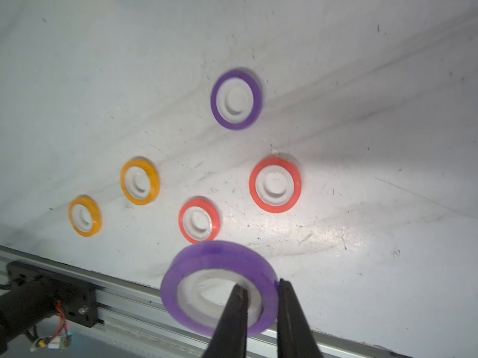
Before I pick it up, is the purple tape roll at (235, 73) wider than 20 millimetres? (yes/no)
Yes.
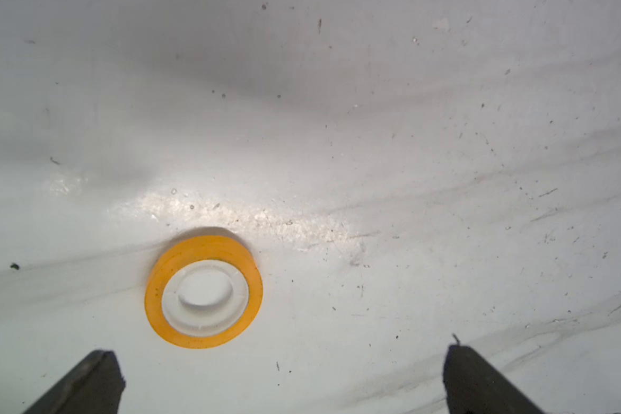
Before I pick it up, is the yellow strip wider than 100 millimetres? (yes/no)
No.
